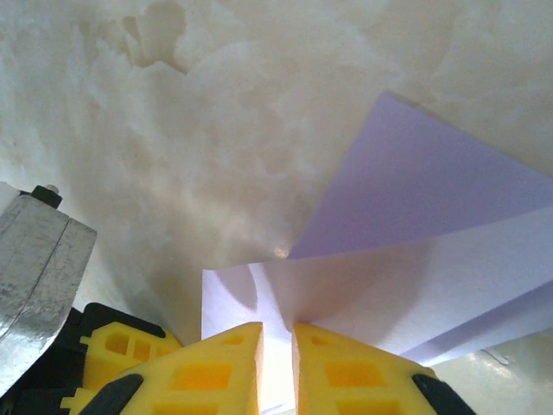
Check which of pixel (352, 152) and pixel (79, 68) is farther from the camera.
(A) pixel (352, 152) (B) pixel (79, 68)
Answer: (B) pixel (79, 68)
Would you say pixel (517, 285) is behind pixel (82, 393), depth-wise, from the camera's view?
(A) No (B) Yes
Answer: (A) No
Checking: how far is pixel (2, 137) from my camera right now?
(A) 240 millimetres (B) 476 millimetres (C) 338 millimetres
Answer: (A) 240 millimetres
distance camera pixel (348, 147)
(A) 49 millimetres (B) 106 millimetres (C) 11 millimetres (D) 23 millimetres
Answer: (B) 106 millimetres
please estimate depth for pixel (151, 214)
(A) 164 millimetres (B) 269 millimetres
Answer: (A) 164 millimetres
Please determine how far apart pixel (2, 137) and pixel (79, 68) are.
(A) 116 millimetres (B) 53 millimetres
Answer: (A) 116 millimetres
What's the straight distance from pixel (352, 152) over to pixel (82, 393)?
(A) 82 millimetres (B) 205 millimetres (C) 129 millimetres
Answer: (C) 129 millimetres
